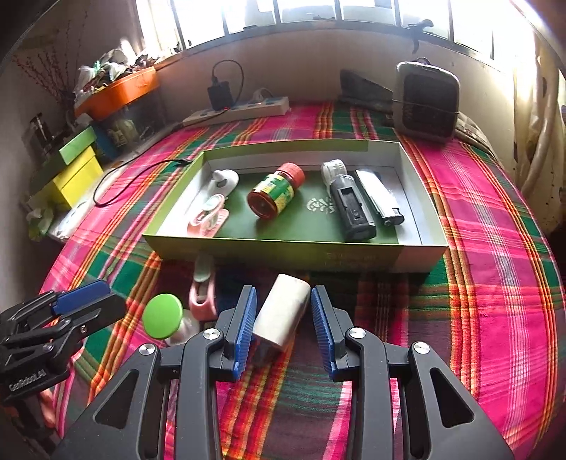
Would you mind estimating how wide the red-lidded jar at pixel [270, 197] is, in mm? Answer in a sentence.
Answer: The width across the red-lidded jar at pixel [270, 197] works out to 30 mm.
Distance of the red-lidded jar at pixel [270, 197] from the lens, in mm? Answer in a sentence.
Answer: In this image, the depth of the red-lidded jar at pixel [270, 197] is roughly 179 mm.
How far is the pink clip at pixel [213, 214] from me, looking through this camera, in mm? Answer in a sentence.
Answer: The pink clip at pixel [213, 214] lies at roughly 186 mm from the camera.
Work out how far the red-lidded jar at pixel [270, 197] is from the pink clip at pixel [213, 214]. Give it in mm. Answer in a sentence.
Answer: The straight-line distance between the red-lidded jar at pixel [270, 197] and the pink clip at pixel [213, 214] is 53 mm.
